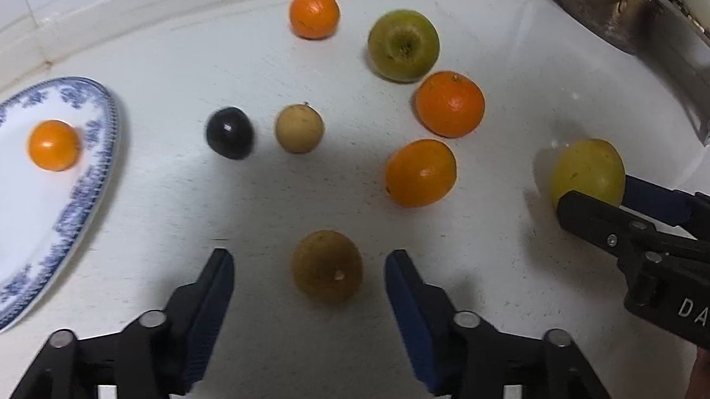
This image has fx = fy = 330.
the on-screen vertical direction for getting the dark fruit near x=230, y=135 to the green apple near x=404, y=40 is up
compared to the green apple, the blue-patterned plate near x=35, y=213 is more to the left in this shot.
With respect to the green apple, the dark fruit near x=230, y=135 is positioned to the left in the frame.
